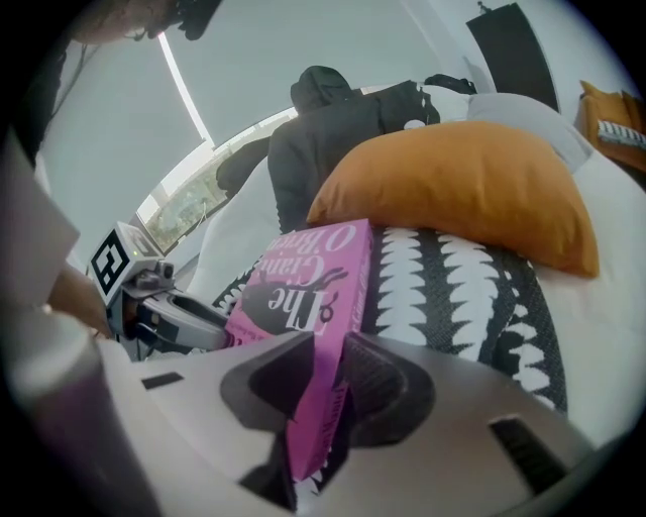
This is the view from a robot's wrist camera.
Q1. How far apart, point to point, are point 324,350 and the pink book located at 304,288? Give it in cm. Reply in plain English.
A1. Just about 5.9 cm.

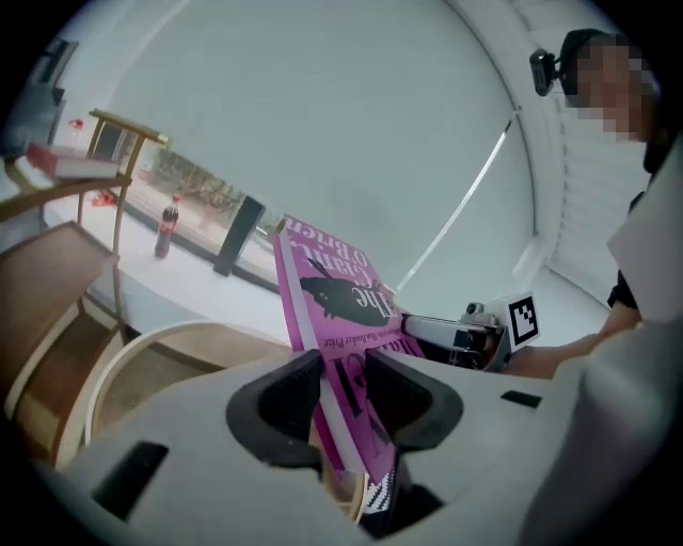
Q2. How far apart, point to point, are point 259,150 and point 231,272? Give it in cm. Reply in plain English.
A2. Just about 51.0 cm.

